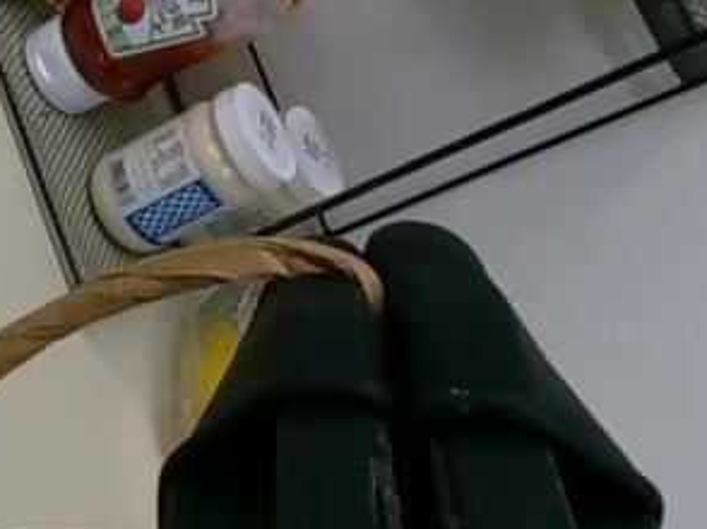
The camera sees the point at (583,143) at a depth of 0.554m.
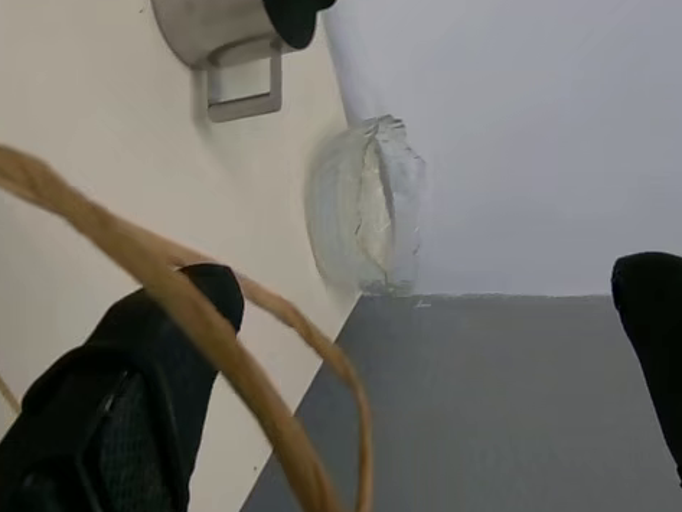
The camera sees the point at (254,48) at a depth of 0.328m.
